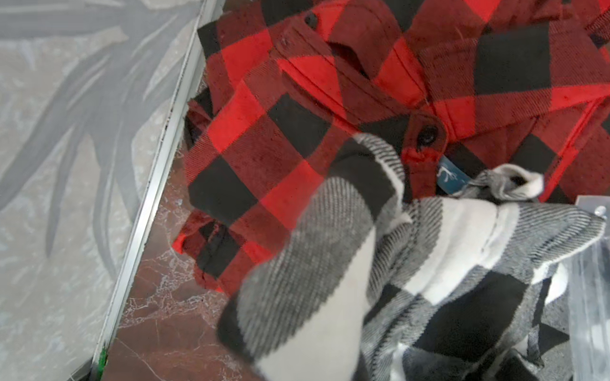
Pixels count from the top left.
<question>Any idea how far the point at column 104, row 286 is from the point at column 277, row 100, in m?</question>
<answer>0.325</answer>
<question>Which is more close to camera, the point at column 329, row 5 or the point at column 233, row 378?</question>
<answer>point at column 329, row 5</answer>
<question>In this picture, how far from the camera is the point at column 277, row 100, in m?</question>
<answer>0.179</answer>
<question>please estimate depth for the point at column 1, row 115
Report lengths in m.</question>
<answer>0.211</answer>
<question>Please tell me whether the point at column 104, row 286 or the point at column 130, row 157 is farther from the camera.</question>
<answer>point at column 104, row 286</answer>
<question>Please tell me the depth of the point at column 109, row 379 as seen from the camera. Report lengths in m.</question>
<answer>0.355</answer>
